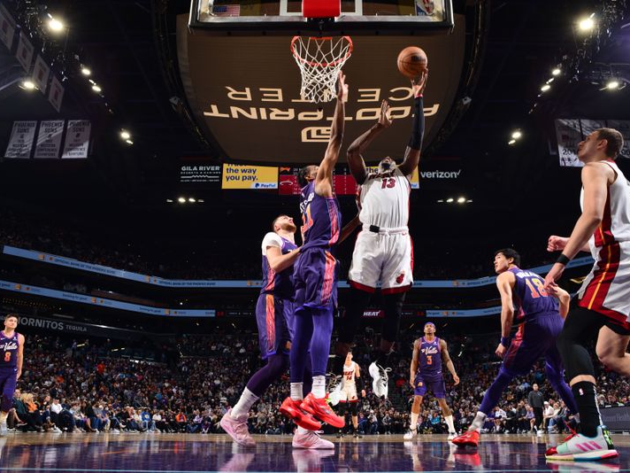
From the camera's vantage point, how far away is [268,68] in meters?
12.6

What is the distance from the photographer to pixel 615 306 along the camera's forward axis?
11.8ft

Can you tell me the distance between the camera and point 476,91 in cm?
2111

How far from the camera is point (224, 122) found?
14380mm

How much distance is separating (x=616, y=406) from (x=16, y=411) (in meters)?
17.7

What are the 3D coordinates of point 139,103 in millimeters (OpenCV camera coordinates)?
(-7692, -5834, 22634)

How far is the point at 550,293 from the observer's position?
379 cm

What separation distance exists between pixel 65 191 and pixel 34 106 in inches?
359

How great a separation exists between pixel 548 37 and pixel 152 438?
1726 centimetres

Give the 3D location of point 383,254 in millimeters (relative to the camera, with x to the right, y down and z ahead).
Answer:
(644, 170, 4837)

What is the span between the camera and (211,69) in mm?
12638

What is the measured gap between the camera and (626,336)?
12.0 feet

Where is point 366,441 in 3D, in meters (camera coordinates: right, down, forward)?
(0.85, 3.38, 8.50)

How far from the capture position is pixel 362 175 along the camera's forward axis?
5099mm

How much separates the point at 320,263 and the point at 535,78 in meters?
18.7

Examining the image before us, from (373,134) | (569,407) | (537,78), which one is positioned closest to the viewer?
(373,134)

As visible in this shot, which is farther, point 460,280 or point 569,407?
point 460,280

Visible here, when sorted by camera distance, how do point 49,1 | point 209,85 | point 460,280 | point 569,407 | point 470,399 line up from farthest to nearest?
point 460,280
point 470,399
point 49,1
point 209,85
point 569,407

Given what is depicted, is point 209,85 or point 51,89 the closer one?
point 209,85

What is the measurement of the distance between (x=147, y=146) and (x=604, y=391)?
77.9 ft

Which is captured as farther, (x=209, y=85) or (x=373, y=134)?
(x=209, y=85)

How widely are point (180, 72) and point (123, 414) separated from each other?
13647 mm

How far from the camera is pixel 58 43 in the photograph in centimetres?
1715
